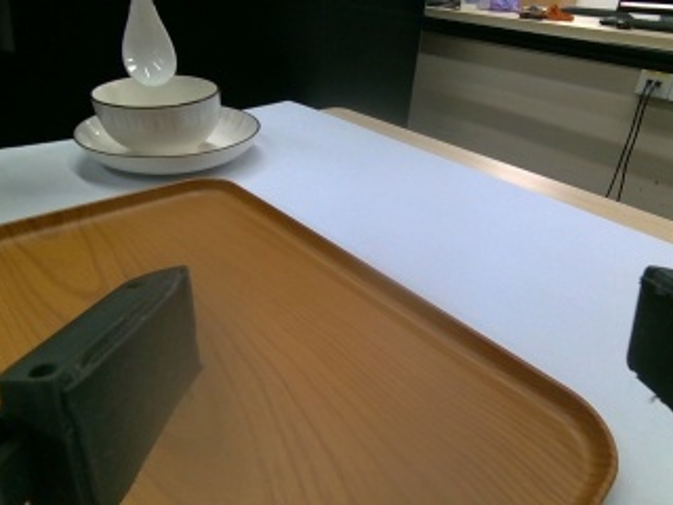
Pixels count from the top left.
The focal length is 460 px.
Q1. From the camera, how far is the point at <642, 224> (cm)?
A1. I'd say 41.7 centimetres.

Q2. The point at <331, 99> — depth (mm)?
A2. 1202 millimetres or so.

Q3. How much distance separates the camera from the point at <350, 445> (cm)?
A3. About 19.8 centimetres from the camera.

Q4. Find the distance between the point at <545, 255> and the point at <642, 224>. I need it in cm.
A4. 16.2 centimetres

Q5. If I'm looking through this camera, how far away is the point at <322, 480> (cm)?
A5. The point at <322, 480> sits about 18.4 centimetres away.

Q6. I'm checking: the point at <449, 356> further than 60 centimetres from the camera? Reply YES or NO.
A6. NO

